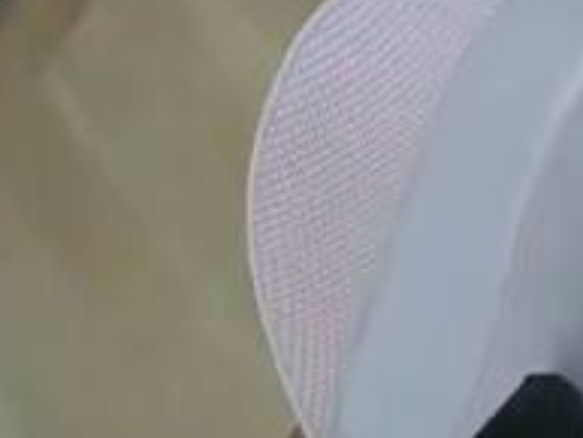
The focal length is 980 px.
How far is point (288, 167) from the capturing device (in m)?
0.156

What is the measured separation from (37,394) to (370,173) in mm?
359

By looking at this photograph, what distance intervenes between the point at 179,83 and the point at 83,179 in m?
0.068

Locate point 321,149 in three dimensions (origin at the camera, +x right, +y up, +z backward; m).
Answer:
(0.005, 0.011, -0.152)

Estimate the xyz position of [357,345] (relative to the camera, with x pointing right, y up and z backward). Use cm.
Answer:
(1.0, -1.9, -14.5)

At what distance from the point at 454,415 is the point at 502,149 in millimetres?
35

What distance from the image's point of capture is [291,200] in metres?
0.155

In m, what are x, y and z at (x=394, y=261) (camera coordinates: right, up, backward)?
(0.015, -0.006, -0.142)

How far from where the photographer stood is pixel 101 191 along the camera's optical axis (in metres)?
0.469

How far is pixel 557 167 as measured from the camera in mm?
116

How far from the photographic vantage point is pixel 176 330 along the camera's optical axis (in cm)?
43.2

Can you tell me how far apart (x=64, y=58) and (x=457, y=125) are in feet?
1.253

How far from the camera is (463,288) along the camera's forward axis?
126mm

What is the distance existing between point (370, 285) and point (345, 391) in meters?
0.016

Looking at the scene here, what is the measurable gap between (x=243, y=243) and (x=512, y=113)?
0.961ft

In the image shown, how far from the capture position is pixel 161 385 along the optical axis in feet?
1.418

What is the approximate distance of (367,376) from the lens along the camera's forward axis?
14.1 cm

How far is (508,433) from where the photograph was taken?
0.083 meters
